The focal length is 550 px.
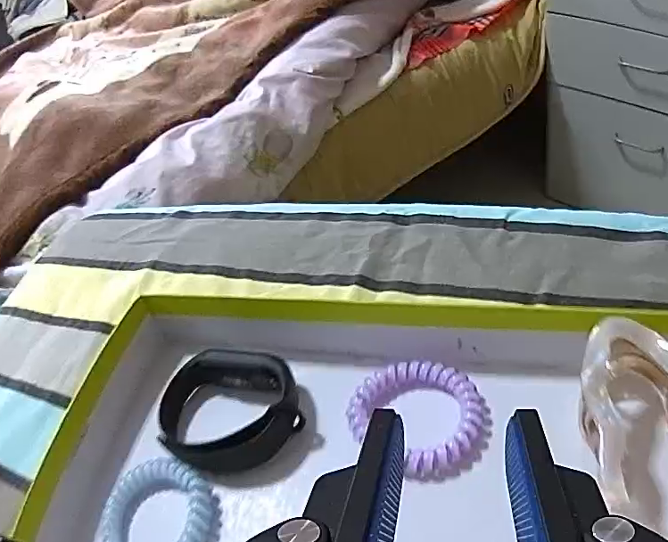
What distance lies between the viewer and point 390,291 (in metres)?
0.27

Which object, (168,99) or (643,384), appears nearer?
(643,384)

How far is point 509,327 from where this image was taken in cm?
20.5

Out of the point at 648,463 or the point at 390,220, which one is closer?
the point at 648,463

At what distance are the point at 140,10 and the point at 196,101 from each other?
0.80 metres

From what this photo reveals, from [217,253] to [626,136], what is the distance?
797 mm

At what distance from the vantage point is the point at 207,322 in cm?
25.5

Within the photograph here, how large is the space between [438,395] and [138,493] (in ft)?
0.44

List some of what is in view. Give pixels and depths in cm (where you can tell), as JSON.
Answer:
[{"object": "purple coil band", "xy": [417, 419]}, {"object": "black wristband", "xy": [231, 409], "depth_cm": 23.3}, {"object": "light-blue coil band", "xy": [159, 515]}]

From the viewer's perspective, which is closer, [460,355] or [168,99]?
[460,355]

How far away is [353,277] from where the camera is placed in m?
0.28

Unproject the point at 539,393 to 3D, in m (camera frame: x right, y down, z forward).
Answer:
(0.080, 0.049, 0.202)

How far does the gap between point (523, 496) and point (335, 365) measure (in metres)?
0.16

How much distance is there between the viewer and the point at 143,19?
1201 millimetres

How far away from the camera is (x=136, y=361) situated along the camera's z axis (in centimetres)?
25.3

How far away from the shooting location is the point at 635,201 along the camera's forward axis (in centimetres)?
89.4

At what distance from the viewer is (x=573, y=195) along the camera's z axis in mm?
1001

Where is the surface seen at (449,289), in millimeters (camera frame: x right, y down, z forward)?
(55, 9, 259)
